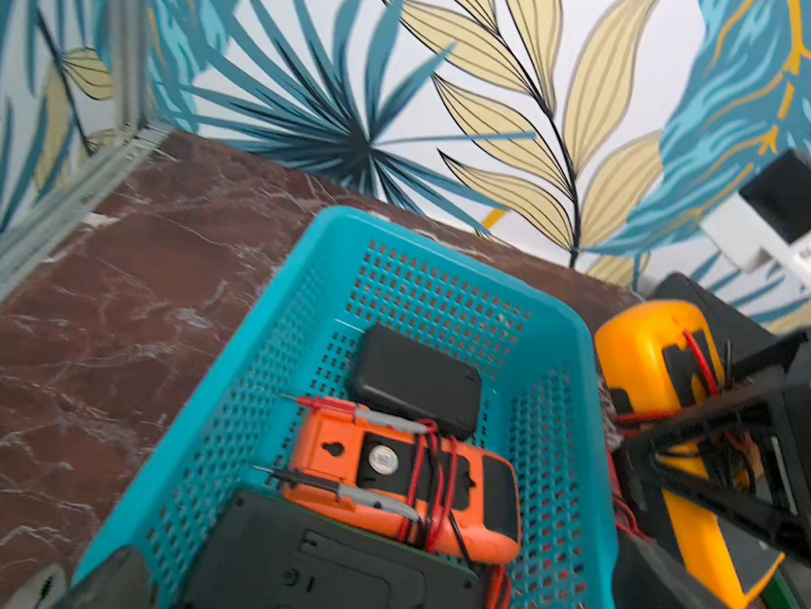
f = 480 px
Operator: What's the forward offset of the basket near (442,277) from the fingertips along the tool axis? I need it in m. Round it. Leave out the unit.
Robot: 0.34
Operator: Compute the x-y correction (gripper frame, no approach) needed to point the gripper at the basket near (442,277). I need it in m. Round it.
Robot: 0.05 to the right; 0.11 down
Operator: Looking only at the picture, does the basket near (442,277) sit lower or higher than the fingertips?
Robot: higher
